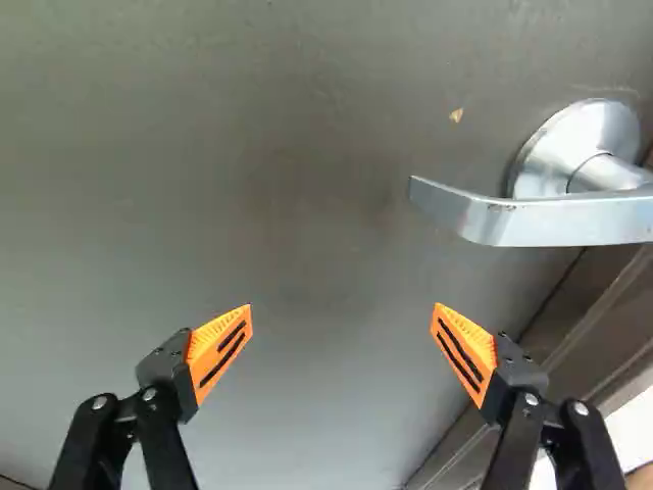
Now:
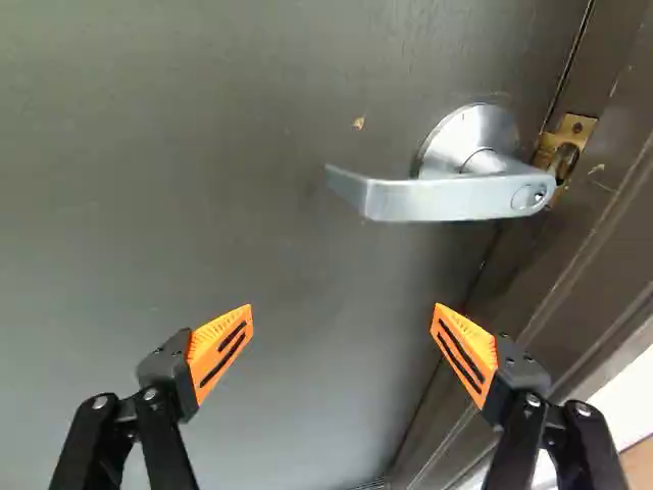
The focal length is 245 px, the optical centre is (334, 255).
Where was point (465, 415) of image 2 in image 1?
hidden
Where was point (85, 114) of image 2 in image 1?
[199, 90]
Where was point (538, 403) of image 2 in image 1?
on the gripper
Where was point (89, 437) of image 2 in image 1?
on the gripper
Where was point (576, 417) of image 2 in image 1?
on the gripper
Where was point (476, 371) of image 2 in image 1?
on the gripper
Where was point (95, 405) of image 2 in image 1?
on the gripper
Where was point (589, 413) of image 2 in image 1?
on the gripper
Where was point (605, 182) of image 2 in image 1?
out of view
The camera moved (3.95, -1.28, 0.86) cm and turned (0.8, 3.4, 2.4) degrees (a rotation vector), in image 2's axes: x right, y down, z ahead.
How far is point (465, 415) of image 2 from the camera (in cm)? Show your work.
In image 1: hidden, so can't triangulate
Depth ≈ 32.7 cm
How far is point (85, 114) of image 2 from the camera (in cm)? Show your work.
In image 1: (199, 90)
Lens distortion: too large to triangulate
Depth ≈ 11.5 cm
